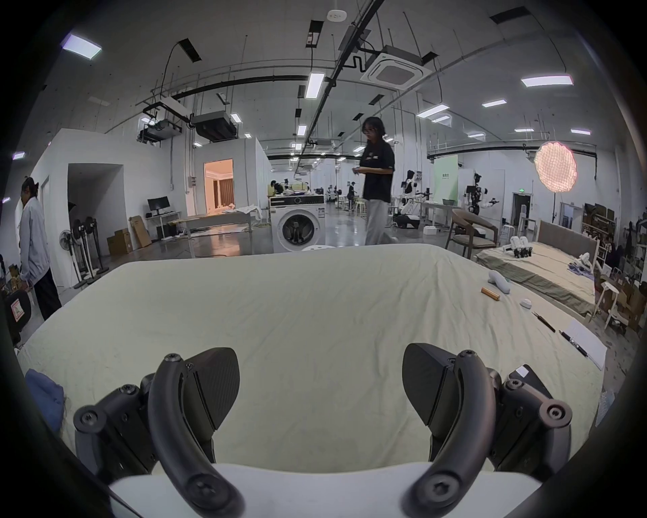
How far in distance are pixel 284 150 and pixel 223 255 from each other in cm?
670.6

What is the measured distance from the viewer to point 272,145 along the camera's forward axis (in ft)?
25.077

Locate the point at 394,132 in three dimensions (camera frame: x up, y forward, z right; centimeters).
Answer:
(550.2, 673.2, 306.0)

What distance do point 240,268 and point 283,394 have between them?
0.591 meters

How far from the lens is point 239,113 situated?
6333 millimetres

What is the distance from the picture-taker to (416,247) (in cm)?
101.0

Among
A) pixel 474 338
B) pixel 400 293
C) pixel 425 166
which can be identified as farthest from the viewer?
pixel 425 166

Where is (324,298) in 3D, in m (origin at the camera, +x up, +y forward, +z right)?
(-0.107, 0.522, 0.002)

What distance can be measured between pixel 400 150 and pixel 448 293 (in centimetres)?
746.9

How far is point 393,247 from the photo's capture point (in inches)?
39.39

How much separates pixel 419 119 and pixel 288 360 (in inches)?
336.18

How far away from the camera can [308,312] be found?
0.461 meters

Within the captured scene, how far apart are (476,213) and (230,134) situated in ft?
24.417

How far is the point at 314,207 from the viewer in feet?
6.568

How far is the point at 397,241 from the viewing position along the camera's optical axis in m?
3.403

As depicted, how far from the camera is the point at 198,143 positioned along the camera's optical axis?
5.175 metres

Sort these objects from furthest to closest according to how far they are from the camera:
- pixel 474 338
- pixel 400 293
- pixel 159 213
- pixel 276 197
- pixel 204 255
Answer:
pixel 159 213 → pixel 204 255 → pixel 276 197 → pixel 400 293 → pixel 474 338

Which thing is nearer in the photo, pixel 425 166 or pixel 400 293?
pixel 400 293

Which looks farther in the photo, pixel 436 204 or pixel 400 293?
pixel 436 204

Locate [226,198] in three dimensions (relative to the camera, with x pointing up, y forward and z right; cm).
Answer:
(228.2, 639.1, -366.6)

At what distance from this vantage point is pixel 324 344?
0.357m

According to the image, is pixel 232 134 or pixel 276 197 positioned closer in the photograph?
pixel 276 197

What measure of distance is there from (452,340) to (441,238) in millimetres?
4222
